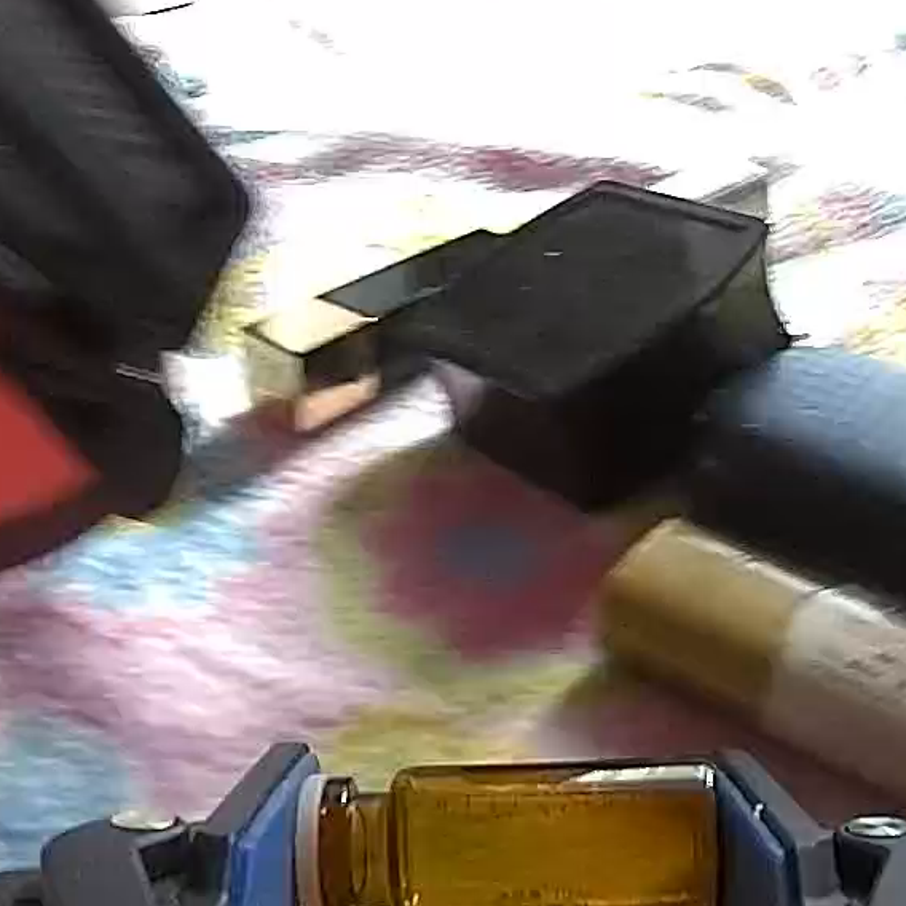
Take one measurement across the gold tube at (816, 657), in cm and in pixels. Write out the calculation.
Real size ≈ 2.5 cm
Endpoints: (778, 741), (847, 592)
Apparent size = √((847 - 778)² + (741 - 592)²) = 164 px
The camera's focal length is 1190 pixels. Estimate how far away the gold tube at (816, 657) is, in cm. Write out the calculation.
Depth = focal length × real size / apparent size = 1190 × 2.5 / 164 = 18.1 cm
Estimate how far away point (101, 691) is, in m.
0.194
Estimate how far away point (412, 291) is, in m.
0.267
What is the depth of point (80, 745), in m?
0.186
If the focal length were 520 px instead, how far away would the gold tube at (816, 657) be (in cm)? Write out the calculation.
Depth = focal length × real size / apparent size = 520 × 2.5 / 164 = 7.9 cm
